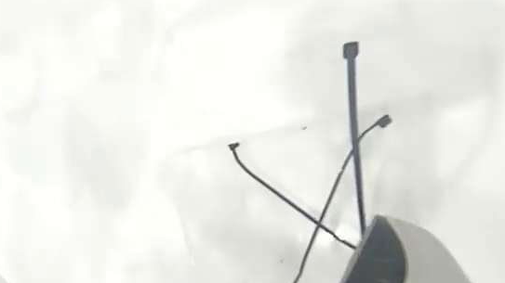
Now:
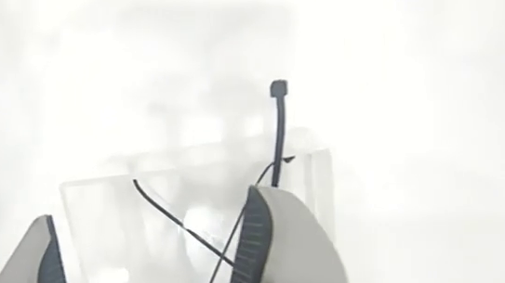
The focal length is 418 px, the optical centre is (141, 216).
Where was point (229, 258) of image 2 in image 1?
[326, 229]
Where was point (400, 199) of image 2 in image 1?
out of view
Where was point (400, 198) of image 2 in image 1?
out of view
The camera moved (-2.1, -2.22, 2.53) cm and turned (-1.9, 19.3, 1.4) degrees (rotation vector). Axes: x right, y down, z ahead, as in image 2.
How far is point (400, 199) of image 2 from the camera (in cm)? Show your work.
Match in image 1: out of view, so can't triangulate
Depth by eye ≈ 15.8 cm
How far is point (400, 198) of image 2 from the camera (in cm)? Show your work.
Match in image 1: out of view, so can't triangulate
Depth by eye ≈ 15.8 cm
